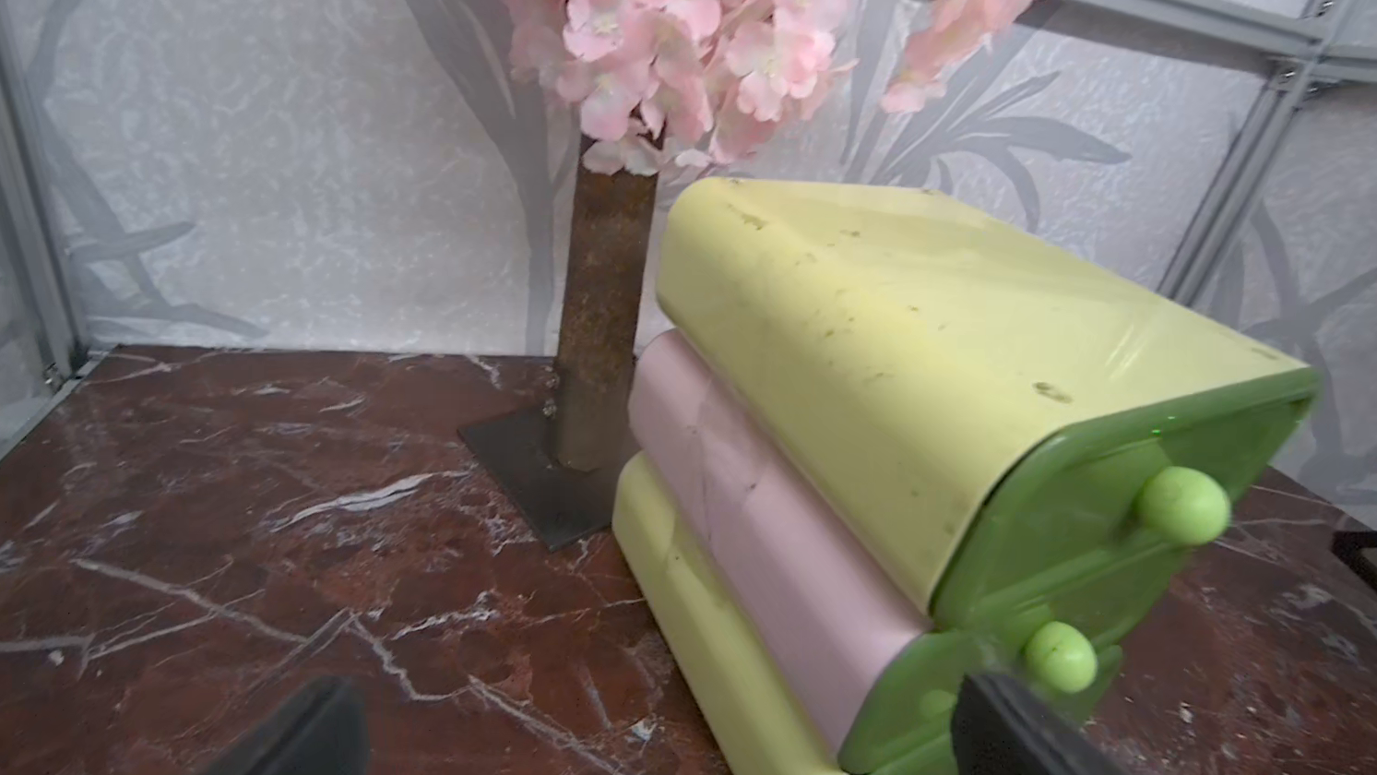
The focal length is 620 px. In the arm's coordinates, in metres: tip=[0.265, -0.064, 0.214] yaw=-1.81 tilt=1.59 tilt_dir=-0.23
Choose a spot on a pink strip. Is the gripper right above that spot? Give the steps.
Pink strip: pixel (830, 616)
Going straight down, the gripper lands: below the image
Error right in the image ≈ 0.073 m
Error up in the image ≈ 0.096 m
Image right, in the arm's axes = (cos(yaw), sin(yaw)) = (cos(-1.81), sin(-1.81)) = (-0.237, -0.972)
Image up, in the arm's axes = (-sin(yaw), cos(yaw)) = (0.972, -0.237)
Move = error right × image right + error up × image up = 0.073 × (-0.237, -0.972) + 0.096 × (0.972, -0.237) = (0.076, -0.094) m
New position = tip + move = (0.265, -0.064) + (0.076, -0.094) = (0.341, -0.158) m
Distance to move = √(0.076² + (-0.094)²) = 0.121 m
Lined up (within 0.02 m)? 0.121 ≥ 0.02, so no
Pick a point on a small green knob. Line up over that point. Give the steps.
Small green knob: pixel (1181, 505)
Going straight down, the gripper lands: below the image
Error right in the image ≈ 0.170 m
Error up in the image ≈ 0.095 m
Image right, in the arm's axes = (cos(yaw), sin(yaw)) = (cos(-1.81), sin(-1.81)) = (-0.237, -0.972)
Image up, in the arm's axes = (-sin(yaw), cos(yaw)) = (0.972, -0.237)
Move = error right × image right + error up × image up = 0.170 × (-0.237, -0.972) + 0.095 × (0.972, -0.237) = (0.052, -0.188) m
New position = tip + move = (0.265, -0.064) + (0.052, -0.188) = (0.317, -0.252) m
Distance to move = √(0.052² + (-0.188)²) = 0.195 m
Lined up before the move (within 0.02 m)? 0.195 ≥ 0.02, so no
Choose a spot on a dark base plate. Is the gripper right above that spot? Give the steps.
Dark base plate: pixel (560, 497)
Going straight down, the gripper lands: below the image
Error right in the image ≈ -0.040 m
Error up in the image ≈ 0.289 m
Image right, in the arm's axes = (cos(yaw), sin(yaw)) = (cos(-1.81), sin(-1.81)) = (-0.237, -0.972)
Image up, in the arm's axes = (-sin(yaw), cos(yaw)) = (0.972, -0.237)
Move = error right × image right + error up × image up = -0.040 × (-0.237, -0.972) + 0.289 × (0.972, -0.237) = (0.290, -0.030) m
New position = tip + move = (0.265, -0.064) + (0.290, -0.030) = (0.555, -0.094) m
Distance to move = √(0.290² + (-0.030)²) = 0.292 m
Lined up (within 0.02 m)? 0.292 ≥ 0.02, so no
